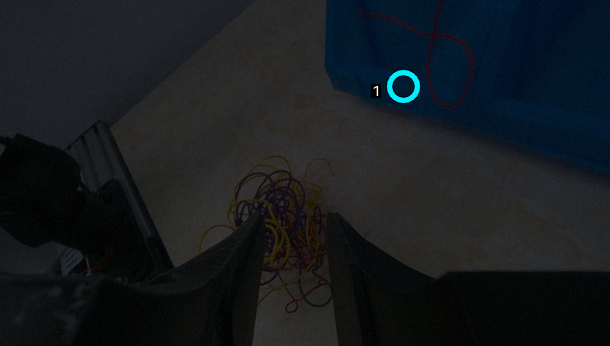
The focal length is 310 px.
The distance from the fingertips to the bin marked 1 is 0.18 m.
